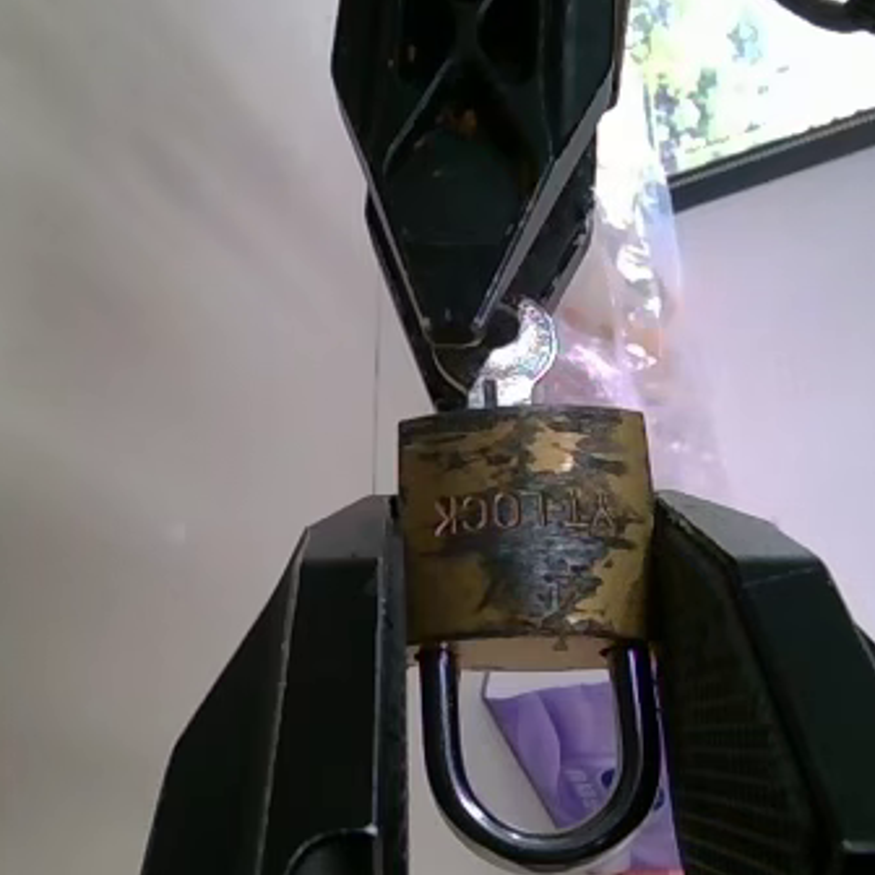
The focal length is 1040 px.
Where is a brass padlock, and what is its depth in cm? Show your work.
Pixel: (522, 501)
Edges: (526, 407), (526, 670)
Apparent span = 670 - 407 = 263 px
Real span ~ 2.5 cm
Distance = focal length * real span / apparent span = 1040 * 2.5 / 263 = 9.9 cm
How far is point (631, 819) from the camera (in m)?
0.09
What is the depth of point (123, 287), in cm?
26.4
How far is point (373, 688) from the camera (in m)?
0.07
